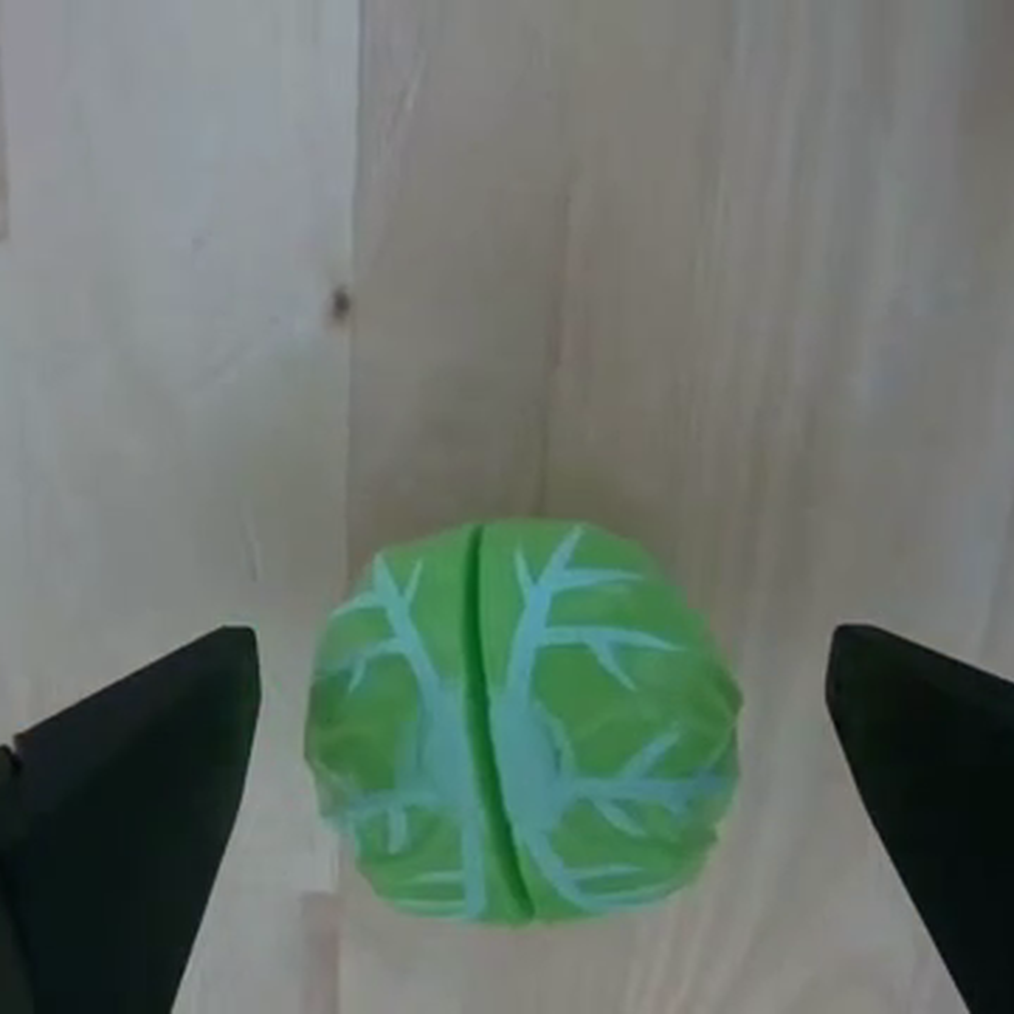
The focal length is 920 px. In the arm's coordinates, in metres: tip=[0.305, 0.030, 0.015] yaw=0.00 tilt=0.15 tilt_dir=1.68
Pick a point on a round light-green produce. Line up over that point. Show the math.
Round light-green produce: pixel (519, 725)
Going straight down, the gripper lands at: (553, 675)
Error right in the image ≈ -0.005 m
Error up in the image ≈ 0.000 m
Image right, in the arm's axes = (cos(yaw), sin(yaw)) = (cos(0.00), sin(0.00)) = (1.000, 0.000)
Image up, in the arm's axes = (-sin(yaw), cos(yaw)) = (0.000, 1.000)
Move = error right × image right + error up × image up = -0.005 × (1.000, 0.000) + 0.000 × (0.000, 1.000) = (-0.005, 0.000) m
New position = tip + move = (0.305, 0.030) + (-0.005, 0.000) = (0.300, 0.030) m
Distance to move = √((-0.005)² + 0.000²) = 0.005 m
Lined up before the move (within 0.02 m)? 0.005 < 0.02, so yes
